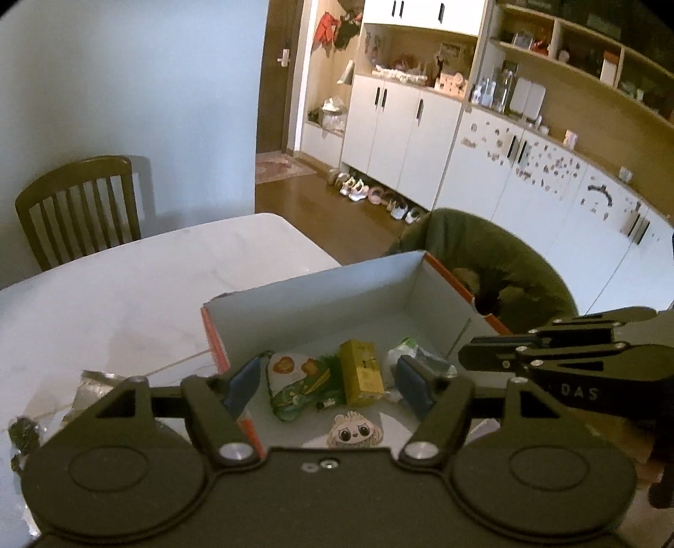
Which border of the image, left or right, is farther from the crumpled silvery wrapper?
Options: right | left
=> right
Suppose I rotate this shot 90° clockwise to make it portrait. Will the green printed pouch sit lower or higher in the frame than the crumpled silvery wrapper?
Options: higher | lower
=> lower
